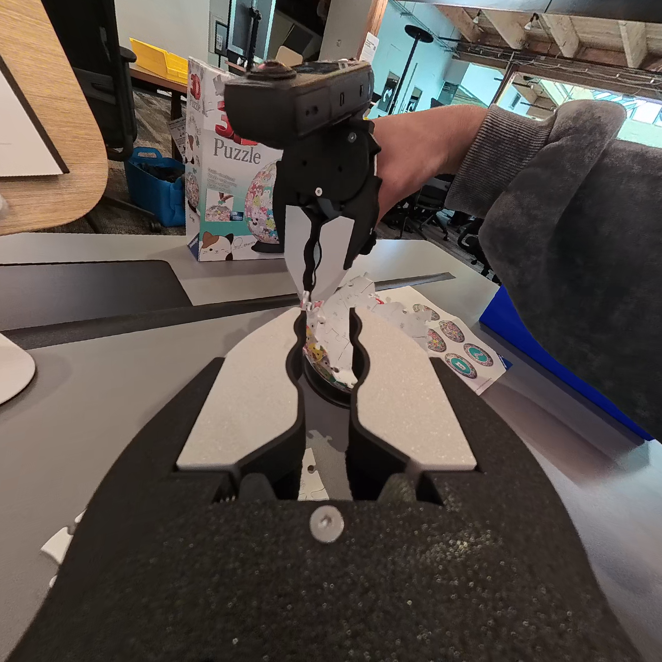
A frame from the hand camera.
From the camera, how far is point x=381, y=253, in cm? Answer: Roughly 60 cm from the viewpoint.
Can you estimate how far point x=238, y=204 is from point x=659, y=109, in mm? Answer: About 8019 mm, straight-line.
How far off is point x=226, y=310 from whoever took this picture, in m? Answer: 0.30 m or so.
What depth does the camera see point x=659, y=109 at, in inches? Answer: Estimated at 185 in.
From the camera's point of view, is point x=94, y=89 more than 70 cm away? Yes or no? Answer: Yes.
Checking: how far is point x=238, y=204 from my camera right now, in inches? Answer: 13 in or so.
